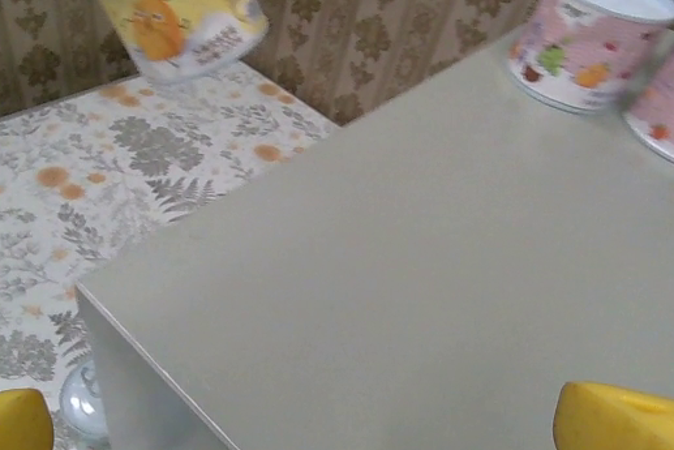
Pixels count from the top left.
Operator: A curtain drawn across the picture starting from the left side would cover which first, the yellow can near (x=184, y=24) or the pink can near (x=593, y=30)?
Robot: the yellow can
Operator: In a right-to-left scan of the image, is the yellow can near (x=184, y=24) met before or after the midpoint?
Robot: after
